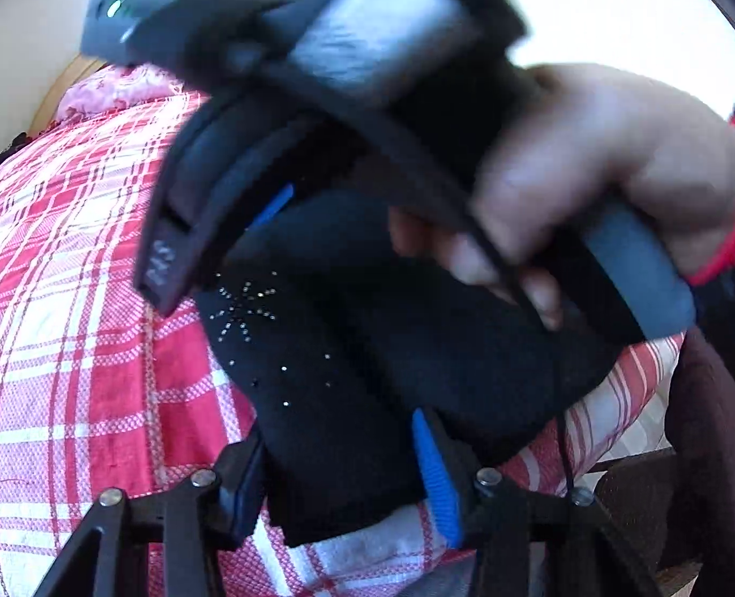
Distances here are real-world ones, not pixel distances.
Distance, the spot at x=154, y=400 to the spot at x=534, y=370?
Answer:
18 cm.
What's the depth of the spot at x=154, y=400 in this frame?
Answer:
13 cm.
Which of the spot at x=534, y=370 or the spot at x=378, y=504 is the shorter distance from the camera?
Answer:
The spot at x=378, y=504.
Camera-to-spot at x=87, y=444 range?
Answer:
10 cm.
